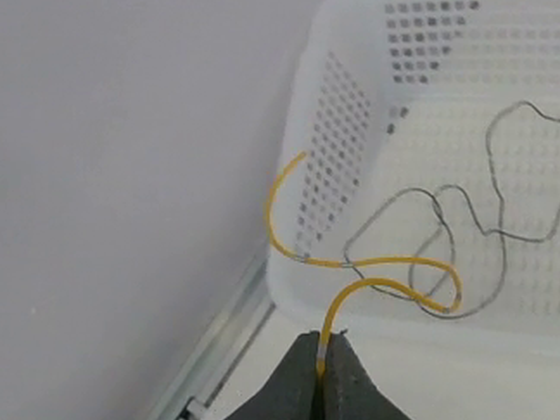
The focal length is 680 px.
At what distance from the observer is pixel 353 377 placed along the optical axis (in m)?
0.110

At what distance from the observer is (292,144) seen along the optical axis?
1.593 ft

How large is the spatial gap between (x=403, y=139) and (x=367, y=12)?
0.106 meters

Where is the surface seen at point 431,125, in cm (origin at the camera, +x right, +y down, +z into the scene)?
(12.2, -6.9, 56.8)

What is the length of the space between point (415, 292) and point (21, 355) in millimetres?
275

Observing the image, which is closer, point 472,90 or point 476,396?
point 476,396

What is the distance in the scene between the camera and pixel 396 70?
57.3 centimetres

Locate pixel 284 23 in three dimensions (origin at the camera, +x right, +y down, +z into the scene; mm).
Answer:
(1, -131, 499)

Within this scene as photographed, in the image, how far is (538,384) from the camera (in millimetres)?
470

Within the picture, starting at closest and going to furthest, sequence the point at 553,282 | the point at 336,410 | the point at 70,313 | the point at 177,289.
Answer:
the point at 336,410
the point at 70,313
the point at 553,282
the point at 177,289

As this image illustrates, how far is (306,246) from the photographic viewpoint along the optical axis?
481 millimetres

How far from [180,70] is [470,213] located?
24.6 cm

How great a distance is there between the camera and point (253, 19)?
0.468 m

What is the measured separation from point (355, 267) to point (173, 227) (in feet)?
0.463

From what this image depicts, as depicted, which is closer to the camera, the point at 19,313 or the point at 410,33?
the point at 19,313

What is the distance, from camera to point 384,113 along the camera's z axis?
58.5 centimetres

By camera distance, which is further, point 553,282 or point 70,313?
point 553,282

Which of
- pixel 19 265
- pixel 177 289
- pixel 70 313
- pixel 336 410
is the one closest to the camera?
pixel 336 410

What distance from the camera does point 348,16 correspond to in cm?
52.6

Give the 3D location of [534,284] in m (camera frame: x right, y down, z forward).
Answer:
(0.186, 0.055, 0.492)

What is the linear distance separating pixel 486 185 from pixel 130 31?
294 millimetres

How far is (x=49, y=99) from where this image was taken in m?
0.362

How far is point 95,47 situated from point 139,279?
18.5 cm
